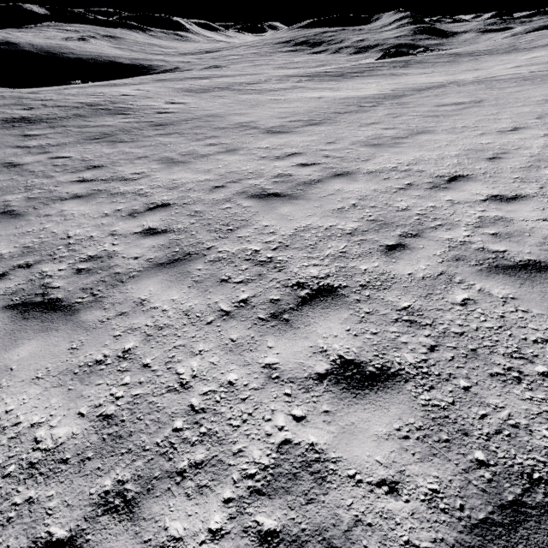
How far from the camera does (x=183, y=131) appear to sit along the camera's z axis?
440 inches

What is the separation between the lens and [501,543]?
1.48m

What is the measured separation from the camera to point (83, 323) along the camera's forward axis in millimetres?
3248

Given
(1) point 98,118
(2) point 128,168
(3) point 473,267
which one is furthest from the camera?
(1) point 98,118

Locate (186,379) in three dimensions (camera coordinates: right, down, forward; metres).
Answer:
(-0.80, 0.96, 2.49)

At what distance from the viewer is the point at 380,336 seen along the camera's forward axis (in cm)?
259

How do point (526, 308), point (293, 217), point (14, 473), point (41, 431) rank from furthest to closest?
point (293, 217) → point (526, 308) → point (41, 431) → point (14, 473)

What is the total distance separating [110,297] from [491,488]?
4071 millimetres

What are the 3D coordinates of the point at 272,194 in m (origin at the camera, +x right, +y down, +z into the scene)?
(-0.03, -1.63, 5.62)

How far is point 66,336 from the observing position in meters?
3.10

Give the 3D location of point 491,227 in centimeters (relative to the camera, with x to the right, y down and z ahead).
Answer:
(298, -64, 375)

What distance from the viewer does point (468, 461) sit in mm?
1767

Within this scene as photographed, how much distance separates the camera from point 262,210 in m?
5.14

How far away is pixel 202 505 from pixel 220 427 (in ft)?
1.55

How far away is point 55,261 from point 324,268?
418cm

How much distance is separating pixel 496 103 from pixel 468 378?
1265 cm

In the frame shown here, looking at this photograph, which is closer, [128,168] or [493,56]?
[128,168]

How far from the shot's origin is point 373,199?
4906mm

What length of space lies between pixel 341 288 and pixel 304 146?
638 centimetres

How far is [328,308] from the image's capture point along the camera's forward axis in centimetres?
296

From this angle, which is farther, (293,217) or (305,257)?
(293,217)

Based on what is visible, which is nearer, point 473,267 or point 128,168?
point 473,267

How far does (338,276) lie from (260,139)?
7774mm
